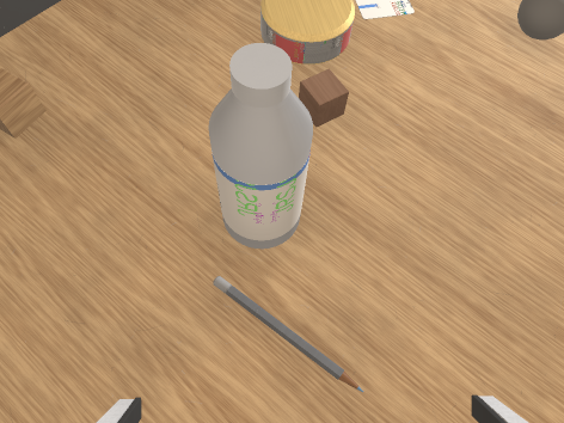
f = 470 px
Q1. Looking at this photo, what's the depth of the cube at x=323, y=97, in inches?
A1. 15.0

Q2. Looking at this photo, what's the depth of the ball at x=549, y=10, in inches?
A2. 16.7

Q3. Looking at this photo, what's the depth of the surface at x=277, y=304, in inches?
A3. 13.0

